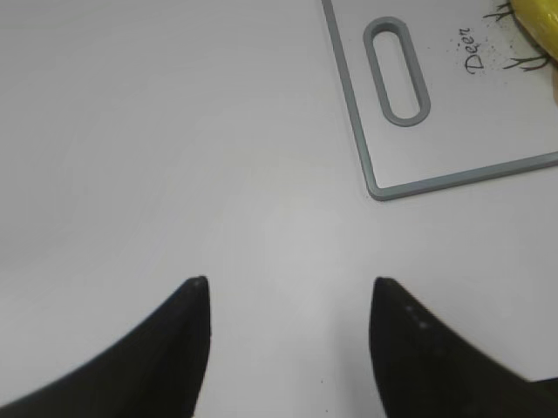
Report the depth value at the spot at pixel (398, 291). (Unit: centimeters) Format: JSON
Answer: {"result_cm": 10.8}
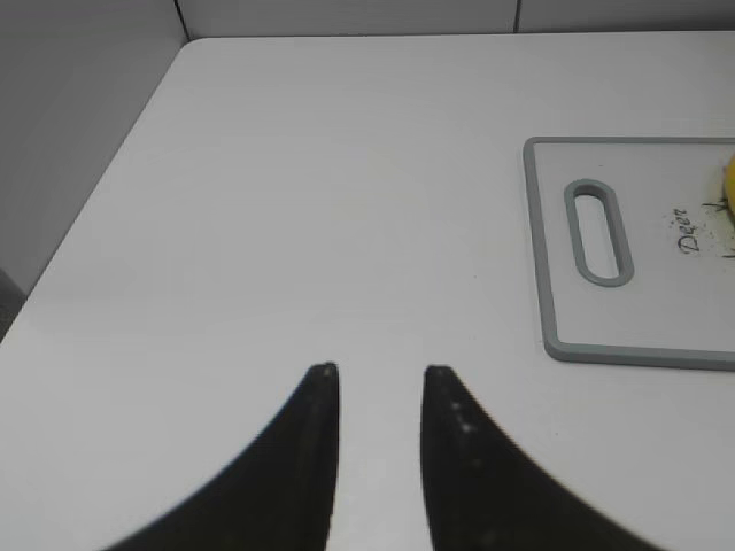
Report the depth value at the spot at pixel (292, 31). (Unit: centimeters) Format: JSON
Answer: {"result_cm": 68.5}
